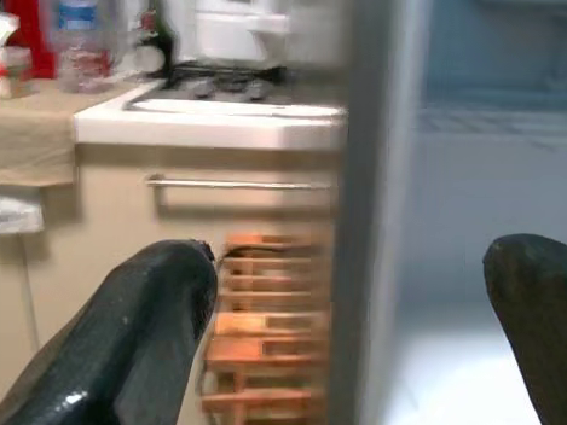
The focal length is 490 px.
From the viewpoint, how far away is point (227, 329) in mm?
479

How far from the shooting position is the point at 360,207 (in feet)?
0.792

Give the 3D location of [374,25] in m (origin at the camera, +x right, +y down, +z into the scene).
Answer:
(0.039, -0.080, 0.207)

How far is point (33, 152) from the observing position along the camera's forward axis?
2.087 feet

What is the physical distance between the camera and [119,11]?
995 millimetres

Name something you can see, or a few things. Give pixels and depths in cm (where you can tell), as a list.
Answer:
- white pot (241, 7): 86.8 cm
- stovetop (227, 98)

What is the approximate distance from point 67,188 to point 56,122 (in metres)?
0.098

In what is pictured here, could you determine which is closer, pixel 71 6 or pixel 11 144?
pixel 11 144

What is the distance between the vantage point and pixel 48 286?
29.04 inches

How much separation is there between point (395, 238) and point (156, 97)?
551mm

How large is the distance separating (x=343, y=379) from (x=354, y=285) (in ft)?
0.207

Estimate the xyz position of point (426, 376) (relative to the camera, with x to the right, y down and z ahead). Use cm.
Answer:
(11.1, 12.7, 37.5)

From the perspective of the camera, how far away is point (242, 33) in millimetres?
886

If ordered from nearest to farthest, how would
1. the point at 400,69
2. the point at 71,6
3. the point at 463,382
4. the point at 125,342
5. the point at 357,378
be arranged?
the point at 125,342 → the point at 400,69 → the point at 357,378 → the point at 463,382 → the point at 71,6

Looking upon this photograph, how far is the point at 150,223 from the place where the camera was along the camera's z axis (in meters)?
0.710

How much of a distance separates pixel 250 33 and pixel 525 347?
881 millimetres

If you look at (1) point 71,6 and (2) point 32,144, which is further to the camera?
(1) point 71,6

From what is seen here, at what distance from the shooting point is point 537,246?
85 mm
